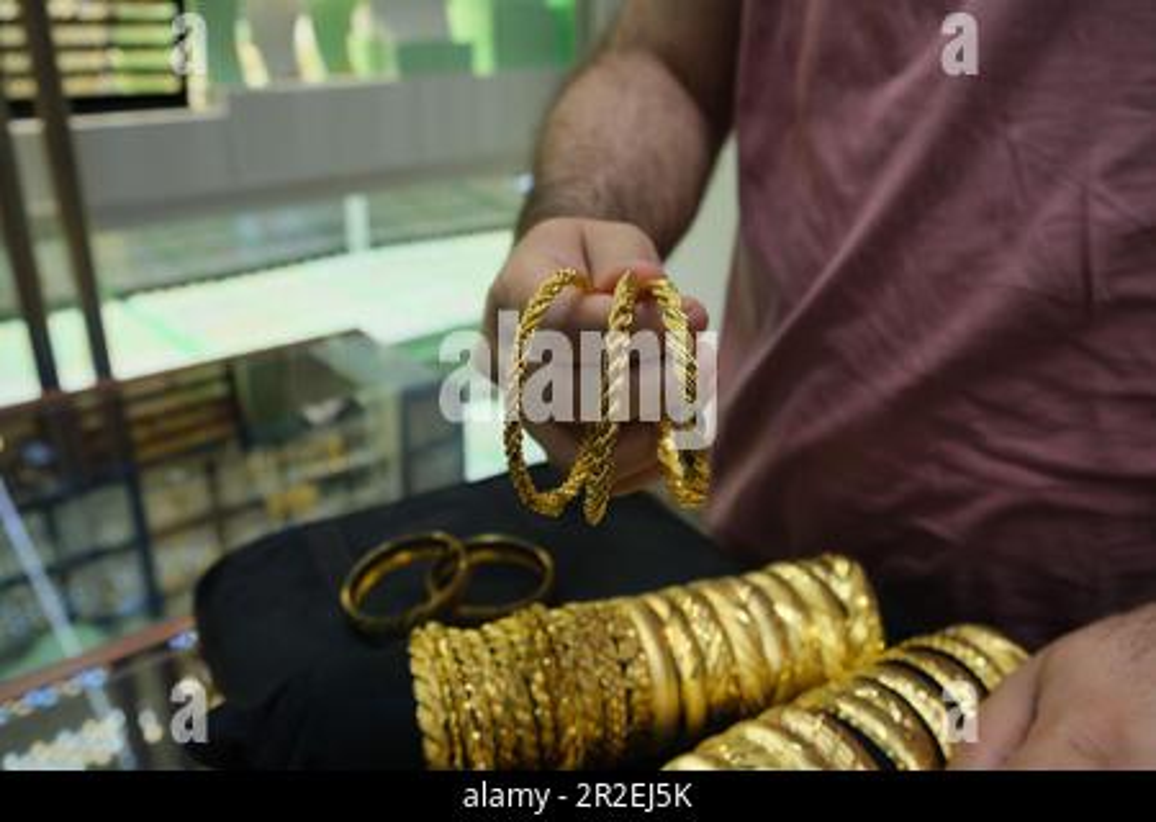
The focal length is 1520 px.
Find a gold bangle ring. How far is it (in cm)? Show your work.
Pixel: (396, 563)
Endpoints: (345, 612), (463, 550)
Span in pixels = sqrt((463 - 345)^2 + (612 - 550)^2) = 133 px
Actual span: about 5.7 cm
Depth = focal length * actual span / span in pixels = 1520 * 5.7 / 133 = 65.1 cm
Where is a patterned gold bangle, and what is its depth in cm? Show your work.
Pixel: (610, 402)
Endpoints: (594, 522), (628, 273)
Span in pixels = sqrt((628 - 594)^2 + (522 - 273)^2) = 251 px
Actual span: about 5.8 cm
Depth = focal length * actual span / span in pixels = 1520 * 5.8 / 251 = 35.1 cm
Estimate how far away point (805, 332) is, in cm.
52.1
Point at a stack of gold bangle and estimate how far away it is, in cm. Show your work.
Pixel: (638, 666)
Endpoints: (422, 712), (874, 615)
Span in pixels = sqrt((874 - 422)^2 + (712 - 615)^2) = 462 px
Actual span: about 16.0 cm
Depth = focal length * actual span / span in pixels = 1520 * 16.0 / 462 = 52.6 cm
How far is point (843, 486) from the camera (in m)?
0.549
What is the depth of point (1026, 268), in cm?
46.8
